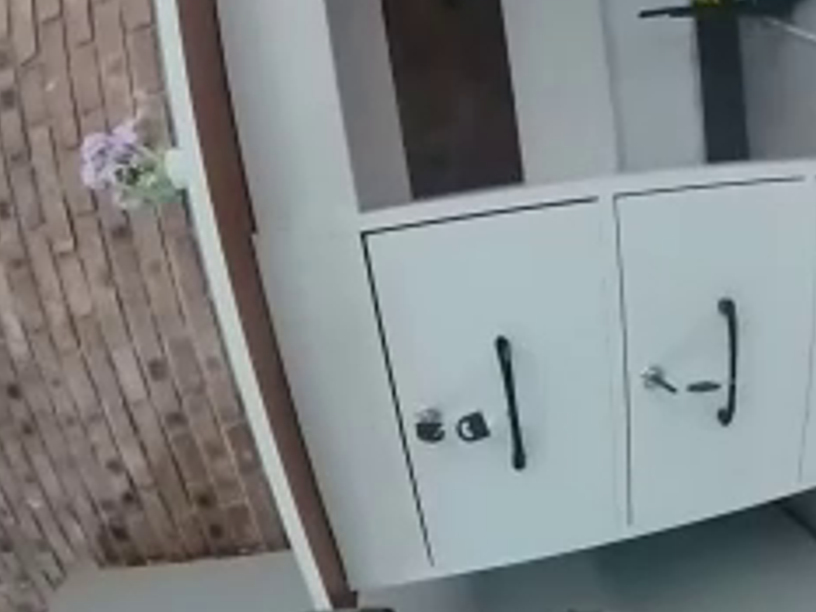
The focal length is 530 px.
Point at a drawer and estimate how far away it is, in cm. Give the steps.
Location: (499, 312)
Endpoints: (401, 405), (615, 368)
Size in pixels = sqrt((615 - 401)**2 + (405 - 368)**2) = 217 px
Actual size ~ 17.2 cm
Distance = focal length * actual size / size in pixels = 530 * 17.2 / 217 = 42.0 cm
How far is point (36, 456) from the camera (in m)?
0.927
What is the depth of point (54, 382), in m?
0.889
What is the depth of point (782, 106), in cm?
73.4
